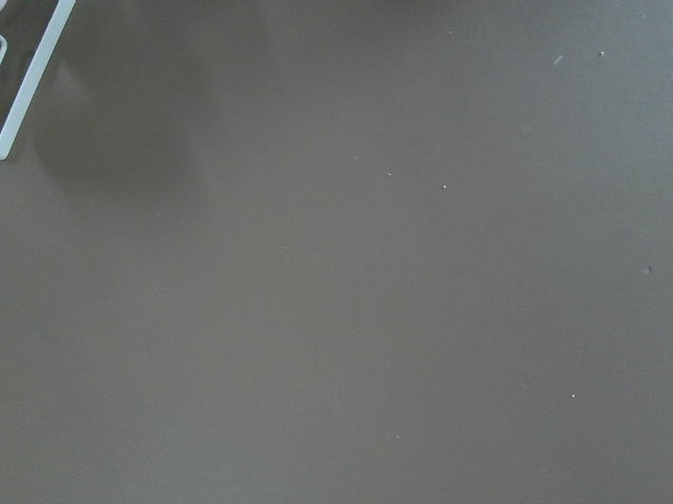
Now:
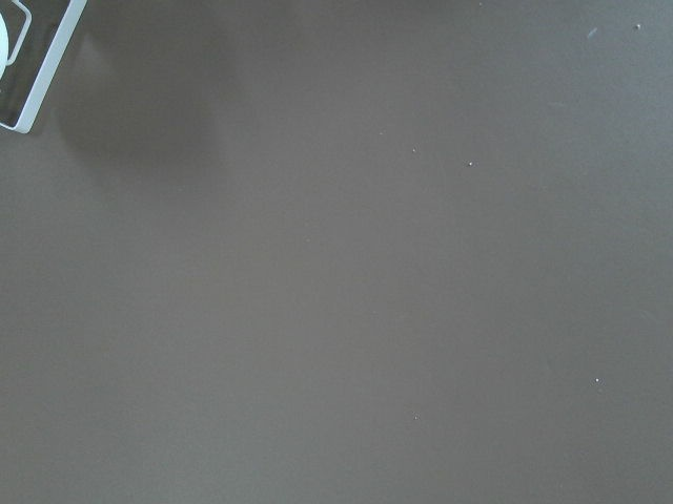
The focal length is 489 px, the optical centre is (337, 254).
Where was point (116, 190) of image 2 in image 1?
[93, 216]
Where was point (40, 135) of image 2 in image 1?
[17, 162]
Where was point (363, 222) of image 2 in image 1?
[341, 244]
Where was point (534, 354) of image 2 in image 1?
[511, 372]
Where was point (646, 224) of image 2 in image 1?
[614, 243]
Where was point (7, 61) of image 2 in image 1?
out of view
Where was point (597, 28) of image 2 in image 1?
[563, 55]
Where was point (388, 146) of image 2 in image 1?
[364, 170]
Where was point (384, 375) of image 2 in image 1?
[364, 396]
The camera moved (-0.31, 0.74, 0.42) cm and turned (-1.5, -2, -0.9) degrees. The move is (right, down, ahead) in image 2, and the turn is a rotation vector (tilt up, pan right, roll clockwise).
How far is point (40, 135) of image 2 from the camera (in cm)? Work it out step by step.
Same point in image 1: (17, 162)
Lens distortion: small
With the camera's turn undone = (17, 162) rotated by (1.5, 2, 0.9) degrees = (41, 146)
Parallax in y = 146 - 135 = 11 px
Pixels from centre = 146 - 254 = -108 px
Depth = (focal length * move down - pixels from centre * move ahead) / parallax = (489 * 0.74 - (-108) * 0.42) / 11 = (361.86 - (-45.36)) / 11 = 407.22 / 11 = 37.0 cm
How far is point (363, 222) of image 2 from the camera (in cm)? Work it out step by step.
Same point in image 1: (341, 244)
Lens distortion: small
With the camera's turn undone = (341, 244) rotated by (1.5, 2, 0.9) degrees = (358, 231)
Parallax in y = 231 - 222 = 9 px, too small to triangulate
Depth by eye: about 35.9 cm
